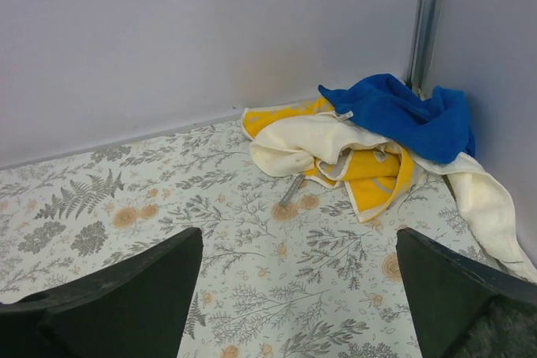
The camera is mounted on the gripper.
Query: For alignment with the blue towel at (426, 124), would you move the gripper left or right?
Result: right
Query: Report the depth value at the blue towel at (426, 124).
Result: 48.0 cm
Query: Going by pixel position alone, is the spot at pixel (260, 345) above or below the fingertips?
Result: below
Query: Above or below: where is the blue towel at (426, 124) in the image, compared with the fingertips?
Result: above
